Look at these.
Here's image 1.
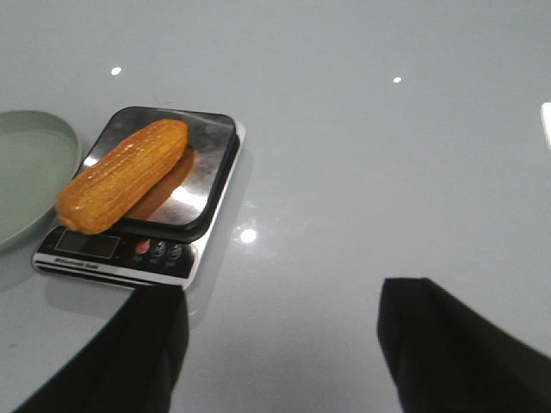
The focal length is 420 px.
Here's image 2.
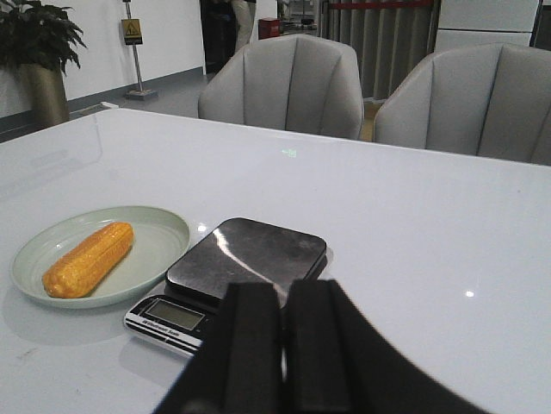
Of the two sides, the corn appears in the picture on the left.
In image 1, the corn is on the left.
